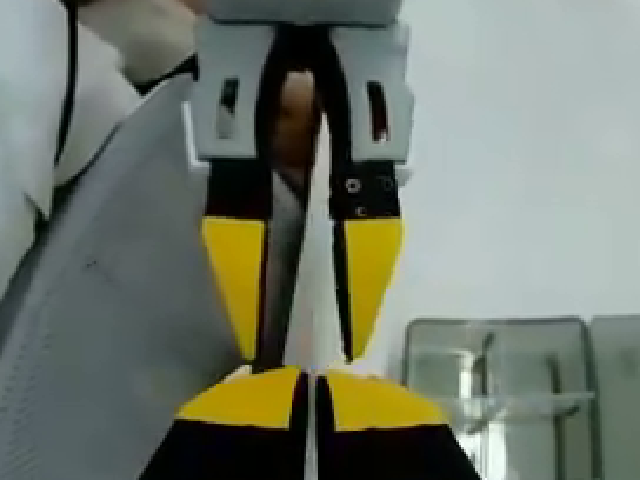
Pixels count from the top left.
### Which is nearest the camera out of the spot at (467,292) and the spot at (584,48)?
spot at (467,292)

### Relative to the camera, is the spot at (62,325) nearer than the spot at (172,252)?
yes

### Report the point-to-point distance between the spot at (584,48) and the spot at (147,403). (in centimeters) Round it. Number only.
58

